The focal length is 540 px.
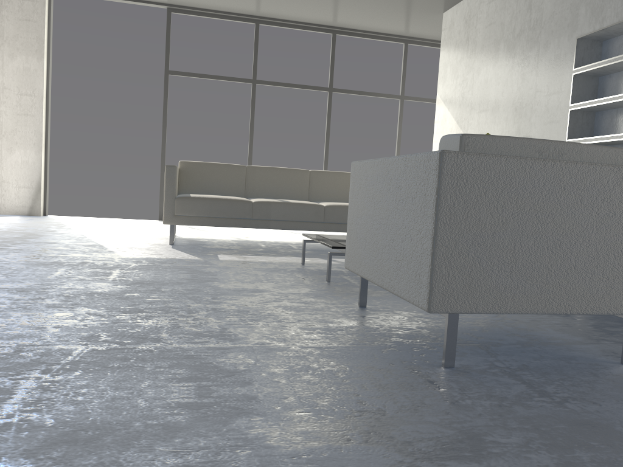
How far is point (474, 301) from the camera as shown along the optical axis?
1475 mm

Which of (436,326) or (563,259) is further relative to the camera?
(436,326)

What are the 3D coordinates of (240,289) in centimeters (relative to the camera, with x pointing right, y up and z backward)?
(-32, -25, -245)

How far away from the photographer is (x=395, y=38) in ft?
22.5

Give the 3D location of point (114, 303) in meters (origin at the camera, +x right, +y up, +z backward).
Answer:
(-0.73, -0.26, -2.01)

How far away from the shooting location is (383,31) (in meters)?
6.73

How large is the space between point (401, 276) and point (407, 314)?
0.56 m

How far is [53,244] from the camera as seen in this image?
143 inches

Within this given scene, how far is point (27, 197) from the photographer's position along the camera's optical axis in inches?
234

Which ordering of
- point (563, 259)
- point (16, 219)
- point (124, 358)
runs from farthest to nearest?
point (16, 219) > point (563, 259) > point (124, 358)

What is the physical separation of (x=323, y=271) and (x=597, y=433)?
2.11 meters

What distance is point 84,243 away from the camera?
3778 millimetres

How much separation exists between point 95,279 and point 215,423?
163 cm

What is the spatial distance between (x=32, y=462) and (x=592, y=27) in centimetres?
411

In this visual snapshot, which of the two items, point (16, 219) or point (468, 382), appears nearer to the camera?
point (468, 382)

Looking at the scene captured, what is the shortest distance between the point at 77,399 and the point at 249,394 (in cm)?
36

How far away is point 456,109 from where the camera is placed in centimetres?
554

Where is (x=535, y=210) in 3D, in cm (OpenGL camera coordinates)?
(62, 6, -149)

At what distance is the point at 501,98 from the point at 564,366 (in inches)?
144

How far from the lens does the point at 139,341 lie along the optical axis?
156 centimetres

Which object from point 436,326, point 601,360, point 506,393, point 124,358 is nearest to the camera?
point 506,393

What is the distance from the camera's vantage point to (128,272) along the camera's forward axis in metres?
2.70

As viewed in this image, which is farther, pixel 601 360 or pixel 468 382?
pixel 601 360
